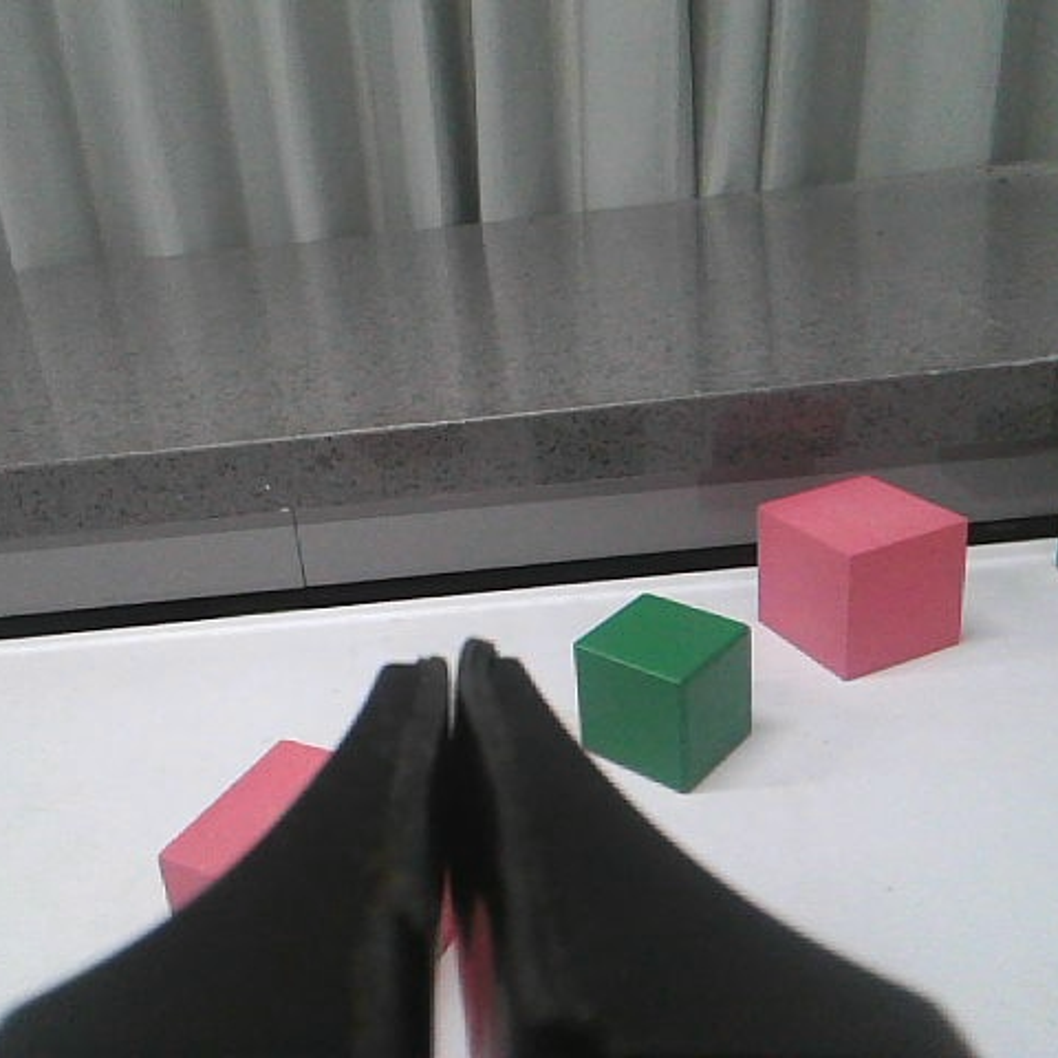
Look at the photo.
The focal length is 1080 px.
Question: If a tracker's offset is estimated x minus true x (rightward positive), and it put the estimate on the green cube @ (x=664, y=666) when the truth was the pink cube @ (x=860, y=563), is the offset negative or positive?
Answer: Negative.

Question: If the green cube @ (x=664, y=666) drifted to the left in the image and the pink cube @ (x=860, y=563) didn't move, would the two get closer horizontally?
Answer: No.

